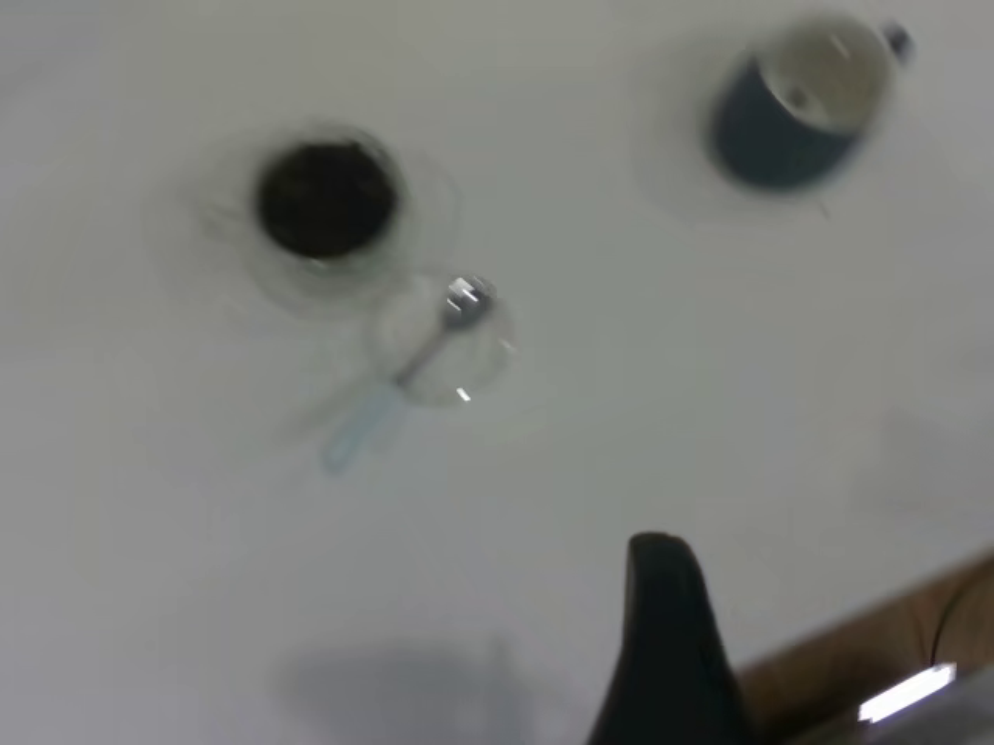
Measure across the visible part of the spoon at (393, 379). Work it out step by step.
Actual size ≈ 14.6 cm
Edge pixels: (323, 454), (485, 282)
Apparent size = √((485 - 323)² + (454 - 282)²) = 236 px
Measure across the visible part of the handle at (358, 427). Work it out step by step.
Actual size ≈ 6.4 cm
Edge pixels: (325, 466), (395, 385)
Apparent size = √((395 - 325)² + (466 - 385)²) = 107 px
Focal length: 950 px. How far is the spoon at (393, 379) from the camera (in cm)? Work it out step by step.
Distance from the camera = focal length × actual size / apparent size = 950 × 14.6 / 236 = 58.8 cm
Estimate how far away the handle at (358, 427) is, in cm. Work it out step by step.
Distance from the camera = focal length × actual size / apparent size = 950 × 6.4 / 107 = 56.8 cm
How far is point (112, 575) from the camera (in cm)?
53.4
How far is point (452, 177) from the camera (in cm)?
61.5
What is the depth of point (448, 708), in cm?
52.8
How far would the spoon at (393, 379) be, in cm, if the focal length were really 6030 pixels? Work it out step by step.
Distance from the camera = focal length × actual size / apparent size = 6030 × 14.6 / 236 = 373.0 cm
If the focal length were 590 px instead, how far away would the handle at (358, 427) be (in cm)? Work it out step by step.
Distance from the camera = focal length × actual size / apparent size = 590 × 6.4 / 107 = 35.3 cm
